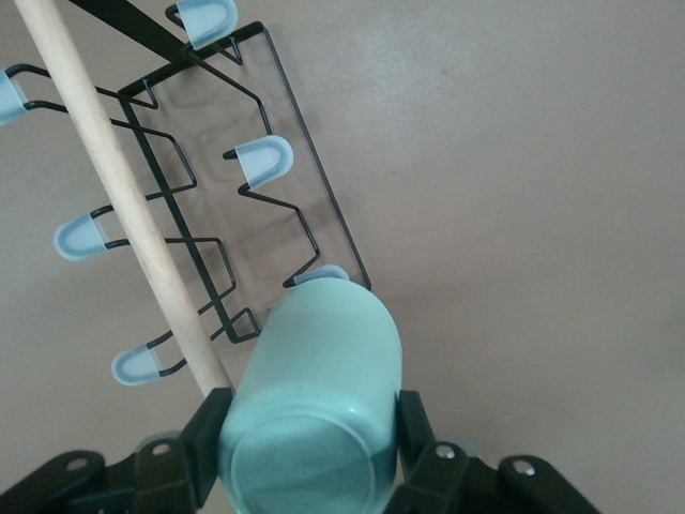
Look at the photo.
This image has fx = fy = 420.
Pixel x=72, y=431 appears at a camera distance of 16.1 inches.
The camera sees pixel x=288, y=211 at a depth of 13.7 inches.
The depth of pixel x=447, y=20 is 12.2 inches.
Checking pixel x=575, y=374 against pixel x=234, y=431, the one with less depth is pixel x=234, y=431.
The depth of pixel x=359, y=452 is 4.9 inches.
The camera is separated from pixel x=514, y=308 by 13.6 inches.
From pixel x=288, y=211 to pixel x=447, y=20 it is 7.5 inches.
